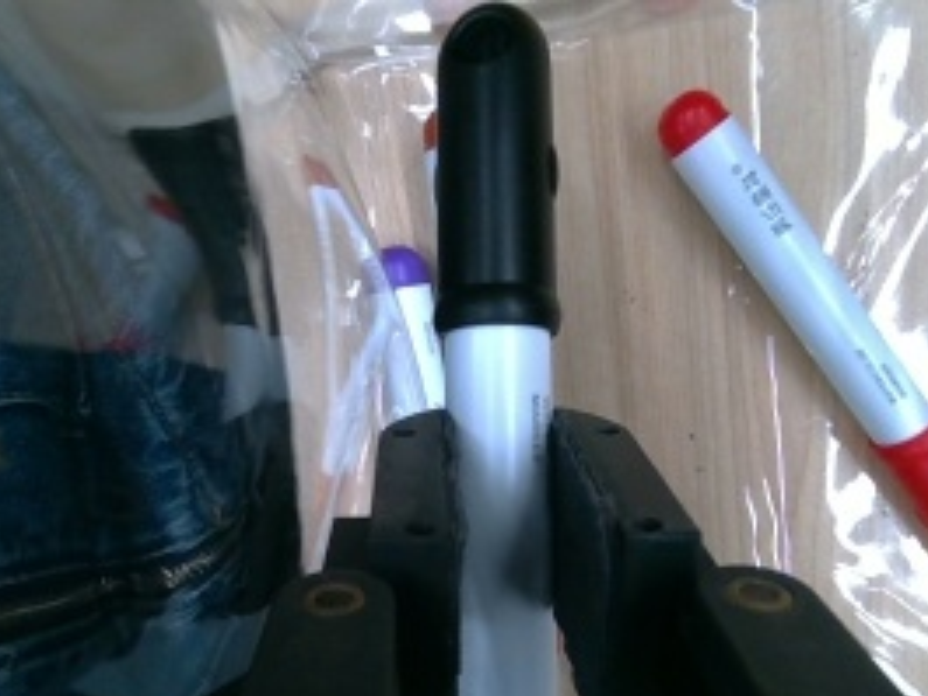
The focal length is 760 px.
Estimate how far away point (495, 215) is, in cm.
10.8
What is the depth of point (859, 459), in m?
0.182
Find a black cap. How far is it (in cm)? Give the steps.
Pixel: (499, 264)
Edges: (435, 169), (558, 169)
Apparent size = 558 - 435 = 123 px
True size ≈ 1.9 cm
Distance = focal length * true size / apparent size = 760 * 1.9 / 123 = 11.7 cm
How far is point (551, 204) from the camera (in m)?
0.116
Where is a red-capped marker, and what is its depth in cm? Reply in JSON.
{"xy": [838, 330], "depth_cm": 16.5}
